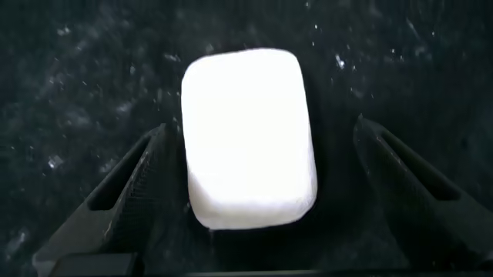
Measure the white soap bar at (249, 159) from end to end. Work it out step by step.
True size ≈ 8.6 cm
Edges: (236, 52), (258, 227)
Size in the image = √((258 - 236)² + (227 - 52)²) = 176 px
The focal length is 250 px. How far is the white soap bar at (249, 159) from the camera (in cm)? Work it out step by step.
Depth = focal length × true size / size in the image = 250 × 8.6 / 176 = 12.2 cm
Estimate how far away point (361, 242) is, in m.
0.129
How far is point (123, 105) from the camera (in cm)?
14.1
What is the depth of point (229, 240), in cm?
13.1
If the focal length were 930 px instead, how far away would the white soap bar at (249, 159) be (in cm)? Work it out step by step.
Depth = focal length × true size / size in the image = 930 × 8.6 / 176 = 45.4 cm
